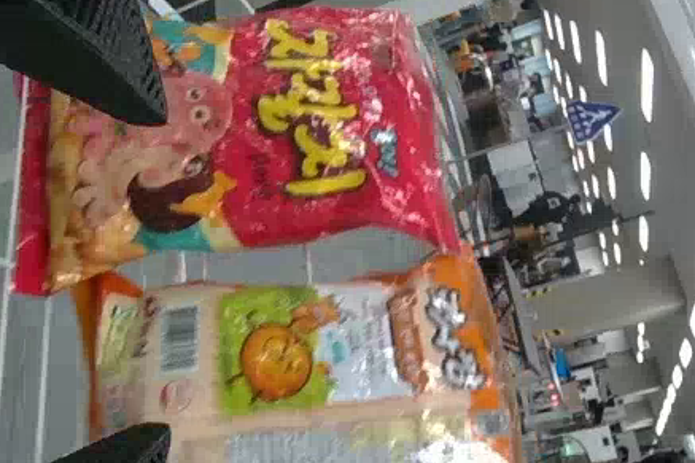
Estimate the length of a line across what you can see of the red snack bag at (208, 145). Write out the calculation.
Physical size ≈ 22.3 cm
Edges: (23, 165), (432, 121)
Size in pixels = √((432 − 23)² + (165 − 121)²) = 411 px
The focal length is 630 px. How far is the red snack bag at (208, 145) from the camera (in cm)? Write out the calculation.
Distance from the camera = focal length × physical size ÷ size in pixels = 630 × 22.3 ÷ 411 = 34.2 cm
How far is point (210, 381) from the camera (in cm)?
28.8
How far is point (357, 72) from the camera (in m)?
0.37
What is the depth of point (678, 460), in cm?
400.3
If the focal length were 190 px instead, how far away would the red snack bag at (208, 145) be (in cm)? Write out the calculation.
Distance from the camera = focal length × physical size ÷ size in pixels = 190 × 22.3 ÷ 411 = 10.3 cm
